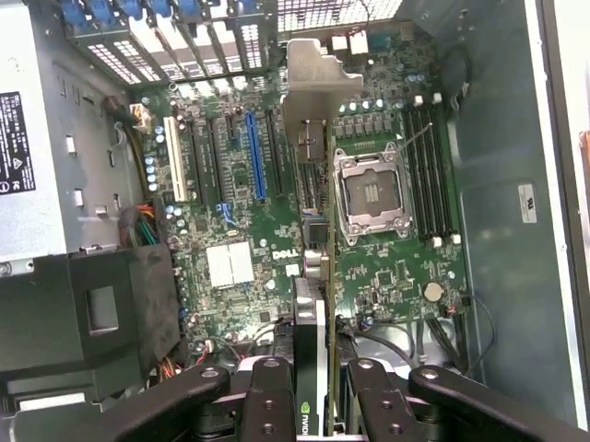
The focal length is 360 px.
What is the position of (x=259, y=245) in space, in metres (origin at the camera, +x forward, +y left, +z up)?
(0.383, 0.037, -0.021)

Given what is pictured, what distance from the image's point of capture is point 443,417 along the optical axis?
0.09m

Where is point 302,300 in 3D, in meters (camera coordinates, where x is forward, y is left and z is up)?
(0.137, -0.003, -0.029)

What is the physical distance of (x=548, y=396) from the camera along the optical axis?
27.9cm

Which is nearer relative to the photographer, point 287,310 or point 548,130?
point 548,130

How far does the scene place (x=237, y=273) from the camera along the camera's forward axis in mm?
374

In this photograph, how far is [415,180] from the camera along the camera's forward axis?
0.39 meters

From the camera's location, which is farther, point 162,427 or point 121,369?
point 121,369

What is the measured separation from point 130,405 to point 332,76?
11.2 centimetres

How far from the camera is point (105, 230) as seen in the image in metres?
0.29

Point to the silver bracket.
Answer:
(313,78)

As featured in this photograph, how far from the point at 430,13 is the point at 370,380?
329 millimetres

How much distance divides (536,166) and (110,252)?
31.1 cm

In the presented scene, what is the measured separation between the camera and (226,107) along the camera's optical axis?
0.38 meters

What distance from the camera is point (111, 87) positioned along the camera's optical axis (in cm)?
33.7

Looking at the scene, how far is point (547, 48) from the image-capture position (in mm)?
239

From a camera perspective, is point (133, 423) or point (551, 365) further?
point (551, 365)

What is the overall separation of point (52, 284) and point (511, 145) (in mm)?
347
